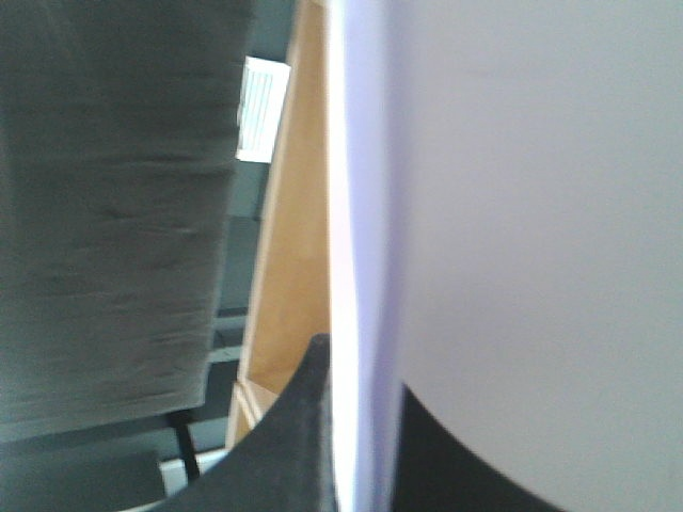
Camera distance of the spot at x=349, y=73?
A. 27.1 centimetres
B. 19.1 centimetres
B.
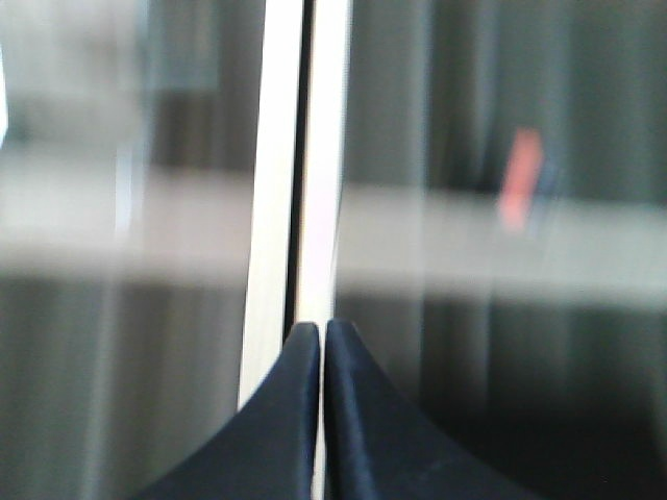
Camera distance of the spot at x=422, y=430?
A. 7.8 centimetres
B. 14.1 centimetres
A.
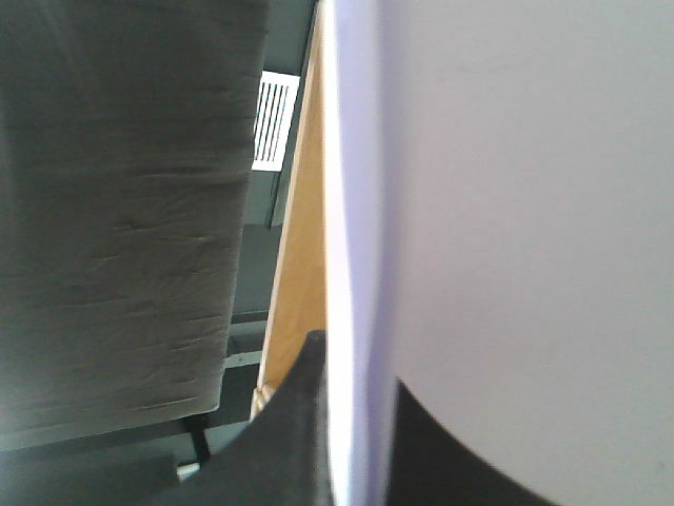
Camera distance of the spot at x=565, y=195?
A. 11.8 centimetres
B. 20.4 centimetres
B.
